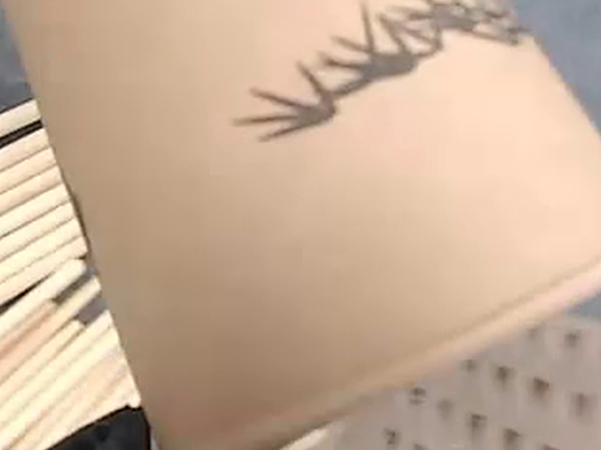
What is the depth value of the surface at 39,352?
about 254mm
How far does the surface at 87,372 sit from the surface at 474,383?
about 118mm
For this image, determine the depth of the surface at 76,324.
about 259mm
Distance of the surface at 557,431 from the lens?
about 227mm
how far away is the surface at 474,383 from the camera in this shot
about 261mm
